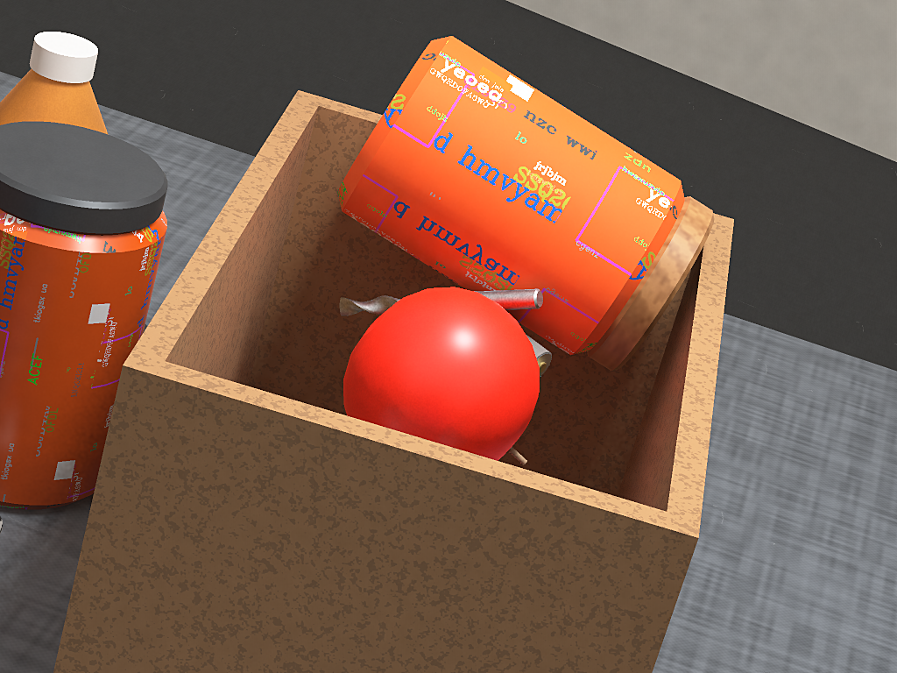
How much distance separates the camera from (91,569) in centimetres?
88.1

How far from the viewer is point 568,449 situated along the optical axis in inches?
45.57

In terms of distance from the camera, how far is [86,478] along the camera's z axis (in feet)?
3.550

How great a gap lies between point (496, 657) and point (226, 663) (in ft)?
0.313

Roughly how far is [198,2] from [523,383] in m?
2.725

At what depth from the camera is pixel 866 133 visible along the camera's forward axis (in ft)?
12.508

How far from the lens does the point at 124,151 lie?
42.18 inches

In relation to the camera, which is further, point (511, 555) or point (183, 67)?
point (183, 67)

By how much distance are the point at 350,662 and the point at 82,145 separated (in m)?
0.292

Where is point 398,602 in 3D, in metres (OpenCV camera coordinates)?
(-0.017, 0.091, 0.868)

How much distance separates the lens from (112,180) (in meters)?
1.041

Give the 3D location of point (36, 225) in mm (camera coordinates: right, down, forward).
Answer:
(-165, -44, 1019)

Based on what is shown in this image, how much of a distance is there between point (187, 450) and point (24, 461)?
222 millimetres

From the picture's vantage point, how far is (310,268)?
1.140 metres

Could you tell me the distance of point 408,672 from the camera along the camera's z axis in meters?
0.879

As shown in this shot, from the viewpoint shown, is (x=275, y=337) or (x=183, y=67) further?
(x=183, y=67)

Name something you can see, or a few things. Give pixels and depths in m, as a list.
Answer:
- jar (526, 203): 1.021 m
